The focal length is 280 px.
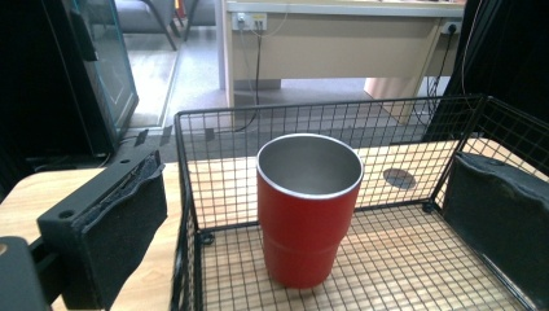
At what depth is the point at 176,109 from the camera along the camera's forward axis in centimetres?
192.3

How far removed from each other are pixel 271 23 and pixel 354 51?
19.69 inches

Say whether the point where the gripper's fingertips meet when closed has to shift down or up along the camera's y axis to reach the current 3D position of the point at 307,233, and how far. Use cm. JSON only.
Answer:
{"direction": "down", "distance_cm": 5.7}

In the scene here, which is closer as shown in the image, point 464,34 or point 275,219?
point 275,219

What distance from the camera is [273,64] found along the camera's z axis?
1.524 meters

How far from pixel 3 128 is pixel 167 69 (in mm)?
1569

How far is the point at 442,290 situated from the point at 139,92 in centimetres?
224.5

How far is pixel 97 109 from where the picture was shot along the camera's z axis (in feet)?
3.928

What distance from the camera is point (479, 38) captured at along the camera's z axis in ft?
3.750

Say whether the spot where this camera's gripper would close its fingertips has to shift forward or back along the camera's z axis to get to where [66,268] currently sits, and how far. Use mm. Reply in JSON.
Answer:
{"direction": "back", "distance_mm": 54}

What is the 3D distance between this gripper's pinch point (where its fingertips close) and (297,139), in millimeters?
145

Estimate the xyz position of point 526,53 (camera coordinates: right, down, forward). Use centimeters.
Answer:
(106.0, -42.9, 117.6)

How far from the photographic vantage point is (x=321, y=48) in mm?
1527

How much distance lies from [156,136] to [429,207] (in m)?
1.558

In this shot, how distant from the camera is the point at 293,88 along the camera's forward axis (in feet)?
7.528

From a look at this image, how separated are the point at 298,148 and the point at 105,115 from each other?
1.305m

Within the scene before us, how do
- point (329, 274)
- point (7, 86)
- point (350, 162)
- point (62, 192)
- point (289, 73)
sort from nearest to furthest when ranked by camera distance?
point (350, 162), point (329, 274), point (62, 192), point (7, 86), point (289, 73)

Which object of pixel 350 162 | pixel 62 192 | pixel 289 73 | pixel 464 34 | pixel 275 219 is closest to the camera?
pixel 275 219

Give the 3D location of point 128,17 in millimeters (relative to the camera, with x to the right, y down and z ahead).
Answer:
(-1373, -1301, 2624)

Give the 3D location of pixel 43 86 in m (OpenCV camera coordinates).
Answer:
(-0.865, -0.260, 1.041)

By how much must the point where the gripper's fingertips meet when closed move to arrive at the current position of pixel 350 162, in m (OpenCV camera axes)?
(0.055, 0.004, 0.128)

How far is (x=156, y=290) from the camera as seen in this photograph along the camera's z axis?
0.277 metres

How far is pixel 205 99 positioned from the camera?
2065mm

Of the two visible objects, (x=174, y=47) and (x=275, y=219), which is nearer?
(x=275, y=219)

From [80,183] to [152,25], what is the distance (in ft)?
9.394

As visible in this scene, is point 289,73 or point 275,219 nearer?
point 275,219

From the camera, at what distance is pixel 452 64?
168.6 cm
